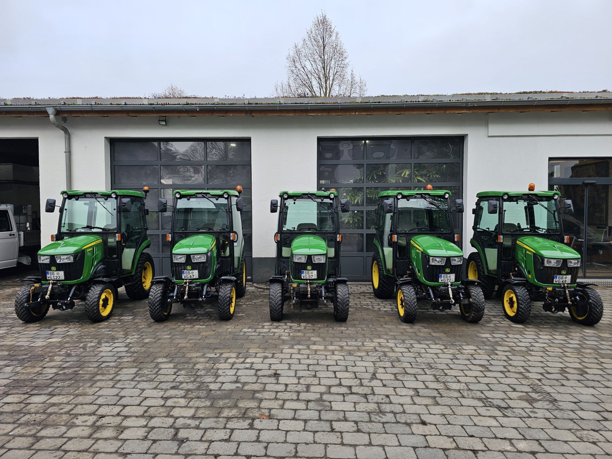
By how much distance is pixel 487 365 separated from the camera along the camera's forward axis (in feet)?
13.9

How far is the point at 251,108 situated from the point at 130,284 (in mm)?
4772

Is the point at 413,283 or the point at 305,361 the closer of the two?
the point at 305,361

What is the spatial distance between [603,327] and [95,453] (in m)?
6.85

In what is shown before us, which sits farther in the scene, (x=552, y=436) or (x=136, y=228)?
(x=136, y=228)

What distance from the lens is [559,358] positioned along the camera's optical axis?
446 centimetres

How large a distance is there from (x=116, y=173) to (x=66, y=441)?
26.9ft

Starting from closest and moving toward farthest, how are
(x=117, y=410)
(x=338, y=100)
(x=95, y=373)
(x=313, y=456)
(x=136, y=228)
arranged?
(x=313, y=456)
(x=117, y=410)
(x=95, y=373)
(x=136, y=228)
(x=338, y=100)

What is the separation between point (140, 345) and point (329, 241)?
10.9 feet

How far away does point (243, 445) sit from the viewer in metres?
2.72

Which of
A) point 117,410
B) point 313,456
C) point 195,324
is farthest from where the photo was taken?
point 195,324

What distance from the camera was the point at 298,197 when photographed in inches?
263

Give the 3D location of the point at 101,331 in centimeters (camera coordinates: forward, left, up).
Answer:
(547, 307, -153)

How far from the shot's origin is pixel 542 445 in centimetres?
275

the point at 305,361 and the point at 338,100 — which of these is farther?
the point at 338,100

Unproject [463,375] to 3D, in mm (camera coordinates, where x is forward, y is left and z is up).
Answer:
(3947, -1696, -1581)

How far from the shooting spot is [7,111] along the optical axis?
865 cm

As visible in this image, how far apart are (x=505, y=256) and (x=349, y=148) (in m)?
4.68

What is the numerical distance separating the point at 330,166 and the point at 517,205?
14.8 ft

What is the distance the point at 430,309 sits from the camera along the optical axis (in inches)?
261

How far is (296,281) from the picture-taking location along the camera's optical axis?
5.80 meters

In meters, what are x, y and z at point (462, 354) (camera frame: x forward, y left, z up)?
(4.57, -1.95, -1.56)

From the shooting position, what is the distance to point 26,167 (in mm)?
12516
